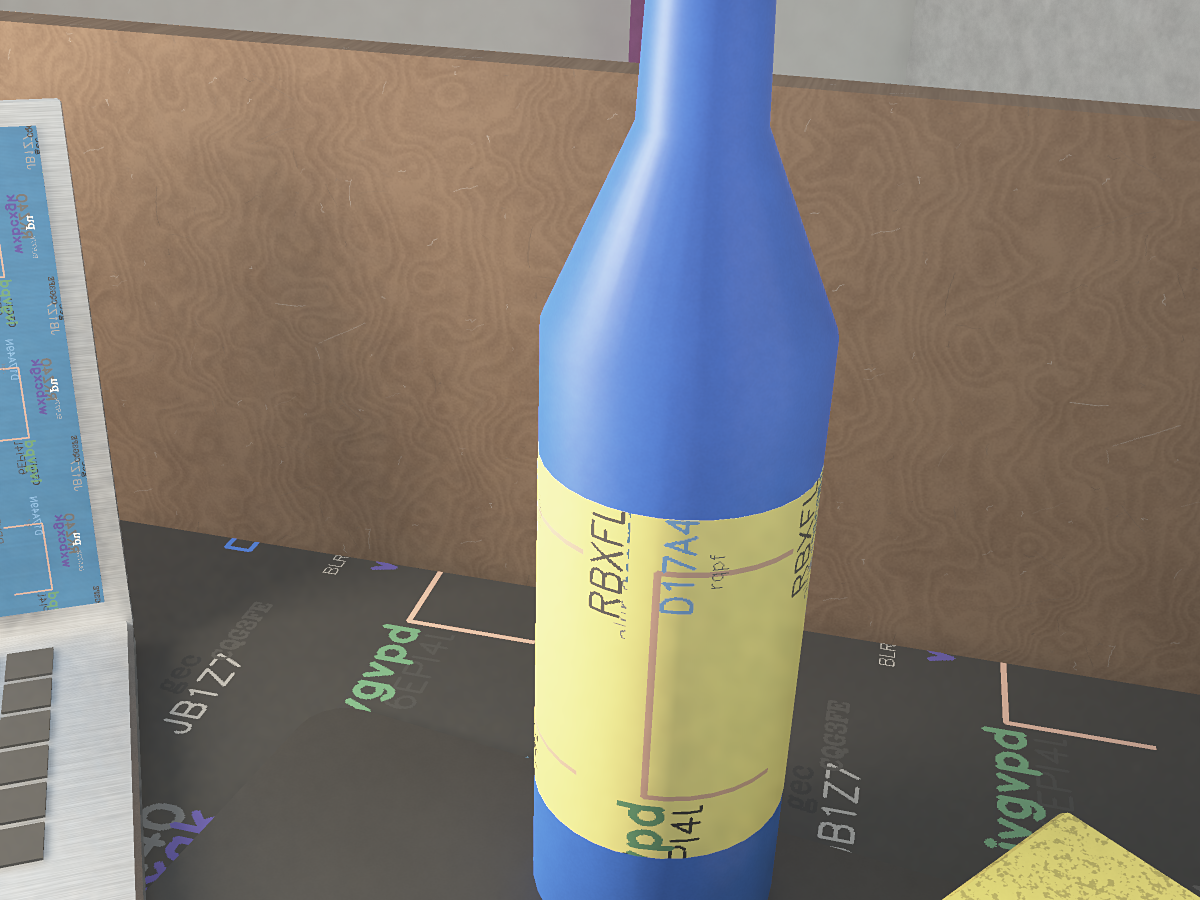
**Question:** What's the depth to the spot at pixel 299,784?
**Answer:** 454 millimeters

**Question:** depth check: the spot at pixel 890,23 vs the spot at pixel 697,580, which is farther
**Answer:** the spot at pixel 890,23

**Question:** please estimate depth for the spot at pixel 764,22
**Answer:** 297 millimeters

**Question:** Compute the norm of the vector from the spot at pixel 299,784 to the spot at pixel 890,23.
**Answer:** 3629 millimeters

**Question:** So is the spot at pixel 542,527 further from the camera than 200 millimeters, would you say?
**Answer:** yes

